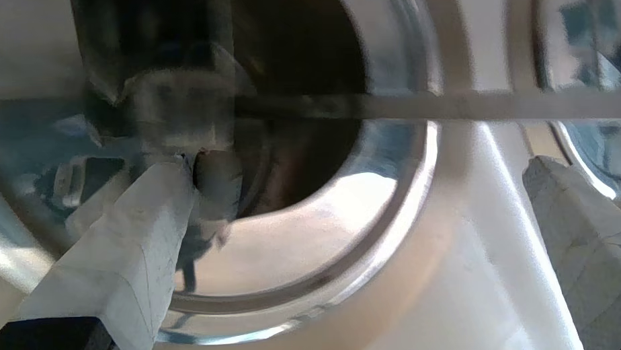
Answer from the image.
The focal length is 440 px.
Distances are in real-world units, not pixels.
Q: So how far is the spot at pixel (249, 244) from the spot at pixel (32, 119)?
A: 4.0 in
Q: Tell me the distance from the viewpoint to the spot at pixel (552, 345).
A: 12.7 in
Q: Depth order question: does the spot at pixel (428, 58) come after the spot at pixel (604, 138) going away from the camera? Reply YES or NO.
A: NO
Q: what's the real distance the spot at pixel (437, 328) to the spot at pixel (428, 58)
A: 6.5 in
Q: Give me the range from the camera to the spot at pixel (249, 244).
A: 8.2 in
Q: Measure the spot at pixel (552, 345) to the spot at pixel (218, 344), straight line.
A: 10.5 in
